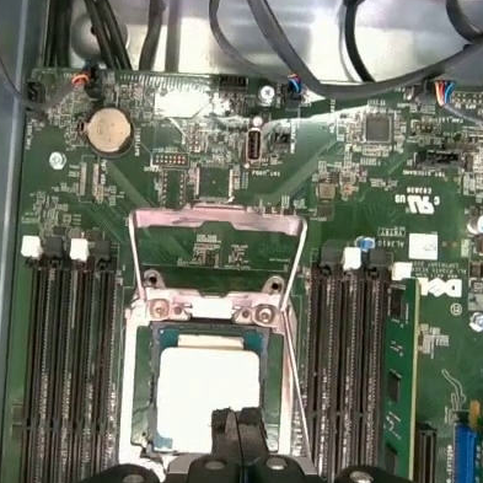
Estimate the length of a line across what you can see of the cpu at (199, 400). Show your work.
Actual size ≈ 4.3 cm
Edges: (158, 398), (259, 403)
Apparent size = √((259 − 158)² + (403 − 398)²) = 101 px
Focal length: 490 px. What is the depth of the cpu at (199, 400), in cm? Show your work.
Depth = focal length × actual size / apparent size = 490 × 4.3 / 101 = 20.9 cm
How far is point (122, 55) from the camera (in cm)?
23.7
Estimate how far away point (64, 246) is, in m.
0.21
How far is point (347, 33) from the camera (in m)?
0.23
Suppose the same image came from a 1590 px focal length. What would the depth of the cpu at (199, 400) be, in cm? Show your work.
Depth = focal length × actual size / apparent size = 1590 × 4.3 / 101 = 67.7 cm
